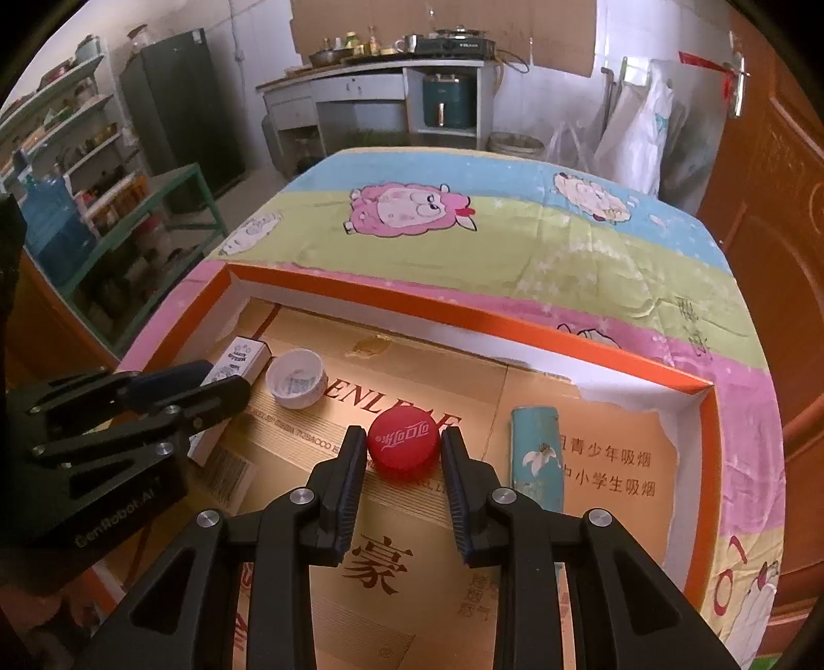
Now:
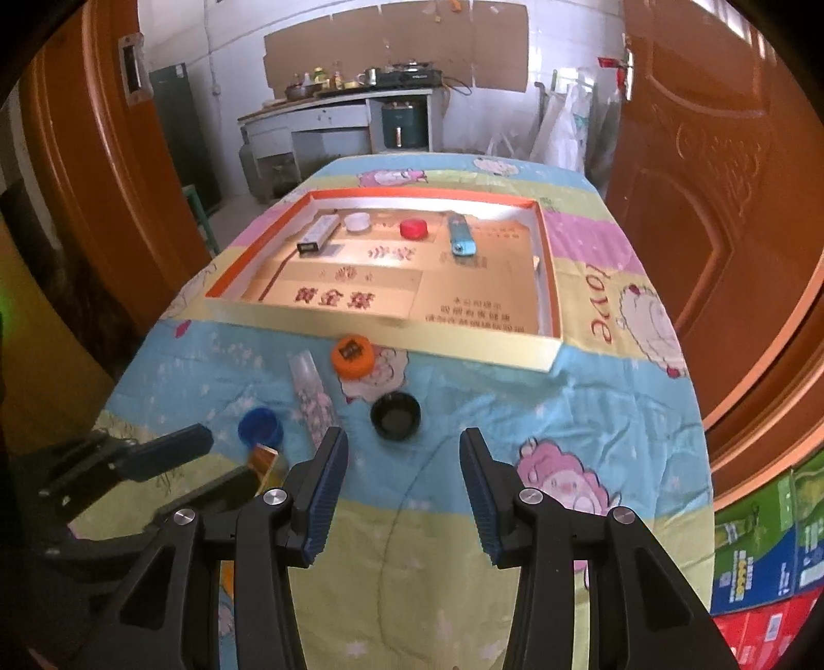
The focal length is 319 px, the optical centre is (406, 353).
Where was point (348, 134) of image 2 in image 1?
[382, 107]
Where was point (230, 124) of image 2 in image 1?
[253, 92]
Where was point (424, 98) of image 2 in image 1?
[473, 72]
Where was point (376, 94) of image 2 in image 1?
[416, 62]
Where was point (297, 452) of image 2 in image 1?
out of view
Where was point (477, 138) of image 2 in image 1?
[532, 123]
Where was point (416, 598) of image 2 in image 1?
out of view
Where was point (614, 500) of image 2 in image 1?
out of view
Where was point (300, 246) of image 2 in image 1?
hidden
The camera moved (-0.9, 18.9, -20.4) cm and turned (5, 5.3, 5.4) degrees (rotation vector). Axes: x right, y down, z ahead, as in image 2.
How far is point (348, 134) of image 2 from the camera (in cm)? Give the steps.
In image 1: (382, 107)
Lens distortion: too large to triangulate
Depth ~ 165.4 cm
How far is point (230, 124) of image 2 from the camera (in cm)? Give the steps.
In image 1: (253, 92)
Lens distortion: too large to triangulate
Depth ~ 182.8 cm
